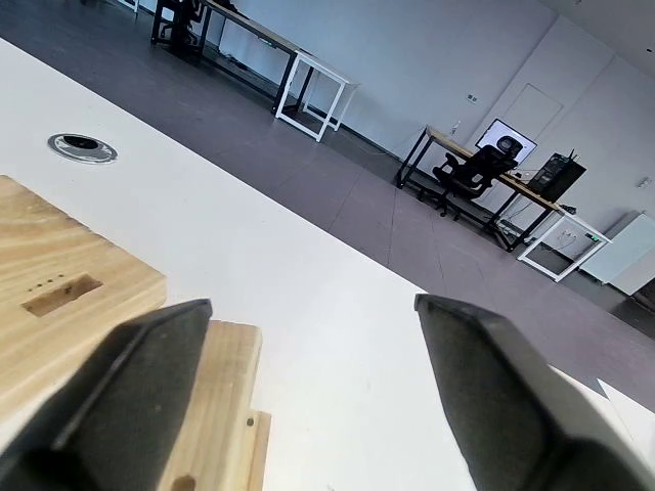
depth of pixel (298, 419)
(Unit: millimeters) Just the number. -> 208
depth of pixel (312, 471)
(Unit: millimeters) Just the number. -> 189
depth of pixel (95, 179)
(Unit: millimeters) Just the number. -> 293
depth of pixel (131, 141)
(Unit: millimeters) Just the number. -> 363
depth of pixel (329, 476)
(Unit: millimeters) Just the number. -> 190
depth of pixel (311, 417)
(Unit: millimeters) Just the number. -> 213
